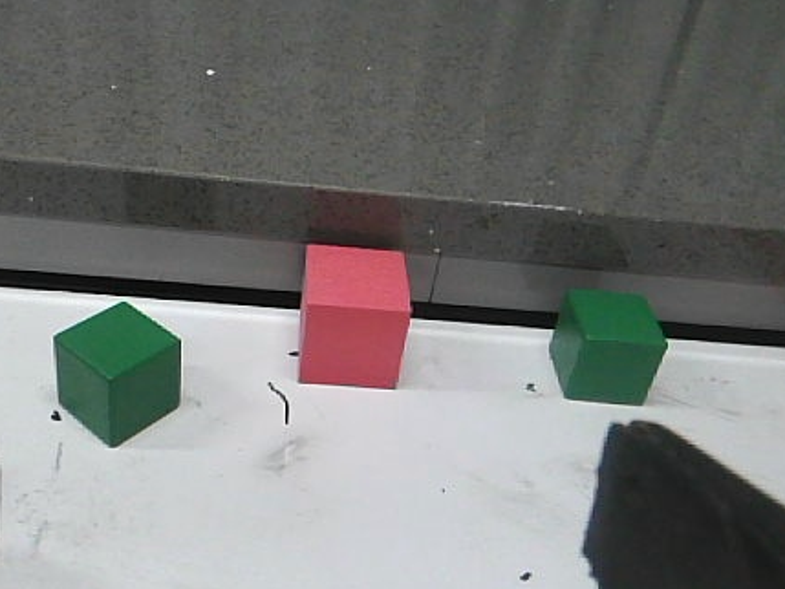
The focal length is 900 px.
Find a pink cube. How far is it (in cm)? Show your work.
Pixel: (354, 317)
Endpoints: (350, 385), (359, 248)
Size in pixels = sqrt((359 - 350)^2 + (385 - 248)^2) = 137 px
Physical size ≈ 8.2 cm
Depth = focal length * physical size / size in pixels = 900 * 8.2 / 137 = 53.9 cm
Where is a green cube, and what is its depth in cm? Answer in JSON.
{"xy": [118, 363], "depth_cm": 45.8}
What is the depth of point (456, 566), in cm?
43.6
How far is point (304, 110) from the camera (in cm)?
61.6
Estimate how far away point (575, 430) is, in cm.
52.1
